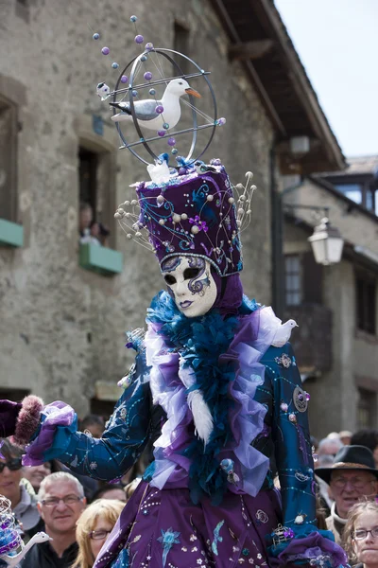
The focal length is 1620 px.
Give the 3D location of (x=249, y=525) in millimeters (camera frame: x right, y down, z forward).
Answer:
(227, 901, 6038)

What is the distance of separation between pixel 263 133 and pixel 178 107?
18267mm

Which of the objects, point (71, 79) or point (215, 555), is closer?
point (215, 555)

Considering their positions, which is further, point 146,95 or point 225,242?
point 146,95

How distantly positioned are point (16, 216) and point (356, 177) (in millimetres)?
27490

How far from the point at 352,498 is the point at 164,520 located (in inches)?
161

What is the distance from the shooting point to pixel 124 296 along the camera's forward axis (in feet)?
63.7

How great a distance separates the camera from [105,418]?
15.4m

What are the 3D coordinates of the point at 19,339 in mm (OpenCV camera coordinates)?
(-1711, 558, 16325)

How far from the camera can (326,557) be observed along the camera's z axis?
5816 mm

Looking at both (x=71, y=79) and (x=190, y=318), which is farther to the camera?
(x=71, y=79)

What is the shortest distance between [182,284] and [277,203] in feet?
62.8

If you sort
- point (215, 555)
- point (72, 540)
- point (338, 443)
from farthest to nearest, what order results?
point (338, 443)
point (72, 540)
point (215, 555)

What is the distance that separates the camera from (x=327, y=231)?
21.4 metres

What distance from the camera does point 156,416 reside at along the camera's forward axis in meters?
6.42

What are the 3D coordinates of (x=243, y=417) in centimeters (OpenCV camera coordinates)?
(21, 51, 617)

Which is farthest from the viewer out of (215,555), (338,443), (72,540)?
(338,443)

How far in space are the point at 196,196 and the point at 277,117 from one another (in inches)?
761

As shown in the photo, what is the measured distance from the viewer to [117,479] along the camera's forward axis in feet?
21.1

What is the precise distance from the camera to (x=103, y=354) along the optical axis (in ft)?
61.3

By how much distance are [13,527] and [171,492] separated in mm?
806

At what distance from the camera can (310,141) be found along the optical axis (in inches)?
1014

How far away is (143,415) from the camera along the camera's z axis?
6.48 m
